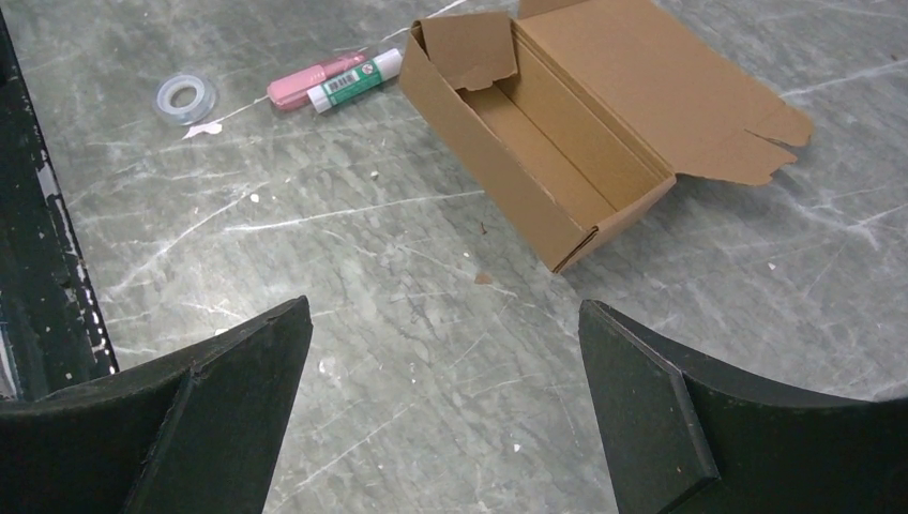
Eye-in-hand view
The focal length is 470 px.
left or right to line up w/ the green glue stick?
Easy: left.

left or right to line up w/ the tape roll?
Easy: left.

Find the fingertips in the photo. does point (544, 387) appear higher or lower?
In the photo, point (544, 387) appears lower than the fingertips.

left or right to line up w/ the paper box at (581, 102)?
Easy: right.

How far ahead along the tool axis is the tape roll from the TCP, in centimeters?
Estimated 25.2 cm.

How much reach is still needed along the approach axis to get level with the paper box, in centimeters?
22.5 cm.

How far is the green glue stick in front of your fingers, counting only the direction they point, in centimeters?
Around 27.5 cm forward.

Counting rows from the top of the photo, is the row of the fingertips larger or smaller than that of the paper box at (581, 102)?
The row number is larger for the fingertips.

